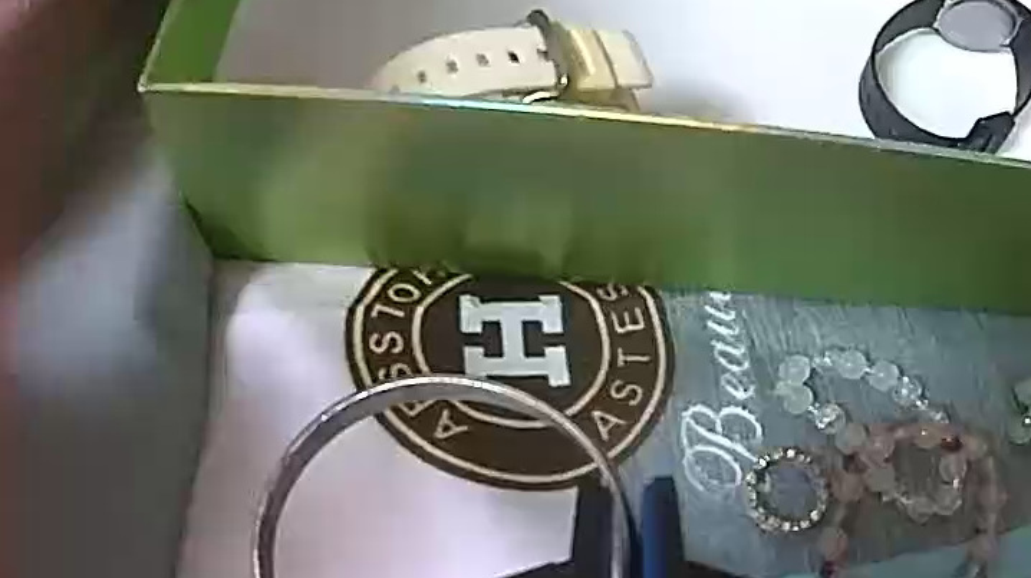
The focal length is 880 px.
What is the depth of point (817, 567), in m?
0.203
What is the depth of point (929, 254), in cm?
22.0
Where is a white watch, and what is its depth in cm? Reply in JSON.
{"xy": [544, 56], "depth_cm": 19.3}
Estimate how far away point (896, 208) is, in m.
0.200
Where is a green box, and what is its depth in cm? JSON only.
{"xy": [289, 172], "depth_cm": 18.5}
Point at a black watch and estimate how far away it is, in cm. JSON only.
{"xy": [975, 17], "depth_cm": 28.8}
